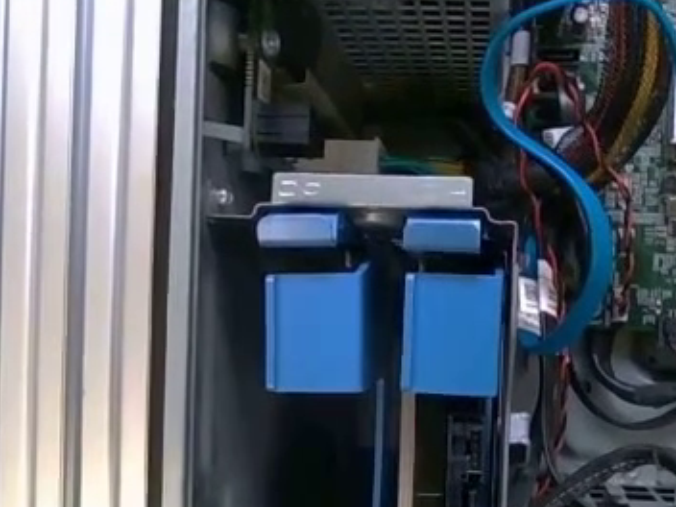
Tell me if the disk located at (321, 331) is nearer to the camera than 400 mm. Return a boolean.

True

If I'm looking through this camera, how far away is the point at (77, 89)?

The point at (77, 89) sits about 355 mm away.

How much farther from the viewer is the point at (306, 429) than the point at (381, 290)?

86 mm.

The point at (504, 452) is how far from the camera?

Looks like 163 mm.

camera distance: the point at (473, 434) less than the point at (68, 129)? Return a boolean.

True

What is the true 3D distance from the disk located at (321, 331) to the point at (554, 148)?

The distance is about 122 mm.

